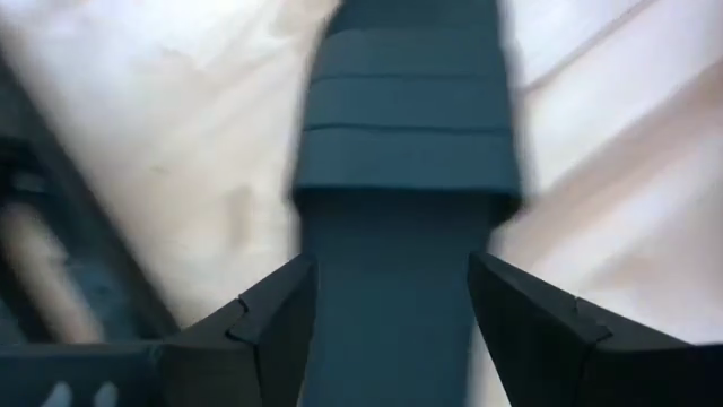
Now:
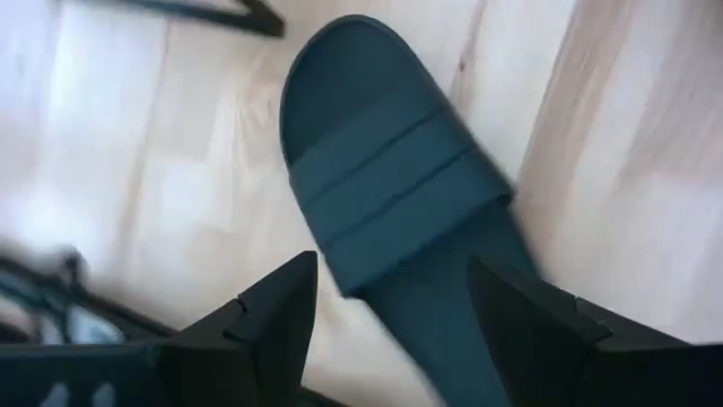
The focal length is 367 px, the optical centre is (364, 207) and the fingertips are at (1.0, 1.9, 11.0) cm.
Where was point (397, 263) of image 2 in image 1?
[362, 187]
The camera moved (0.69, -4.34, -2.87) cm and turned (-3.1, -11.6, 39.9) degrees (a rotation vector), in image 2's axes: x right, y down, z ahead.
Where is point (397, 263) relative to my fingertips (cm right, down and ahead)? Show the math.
Same point in image 1: (362, 187)
Lens distortion: small
With the camera's turn undone = (362, 187) rotated by (3.1, 11.6, -39.9) degrees = (412, 149)
Shift in y = 149 - 263 = -114 px
Pixels from centre = 149 - 207 = -58 px
Depth = (focal length * move down - pixels from centre * move ahead) / shift = (367 * (-4.34) - (-58) * (-2.87)) / (-114) = (-1592.78 - 166.46) / (-114) = -1759.24 / (-114) = 15.4 cm
Right of the camera = (x - centre x) * depth / focal length = (397 - 364) * 15.4 / 367 = 1.4 cm
Down from the camera = (y - centre y) * depth / focal length = (263 - 207) * 15.4 / 367 = 2.3 cm
From the fingertips = (right, down, depth) - fingertips = (1.4, 2.3, 15.4) - (1.0, 1.9, 11.0) = (0.4, 0.4, 4.4) cm
Between the fingers? no
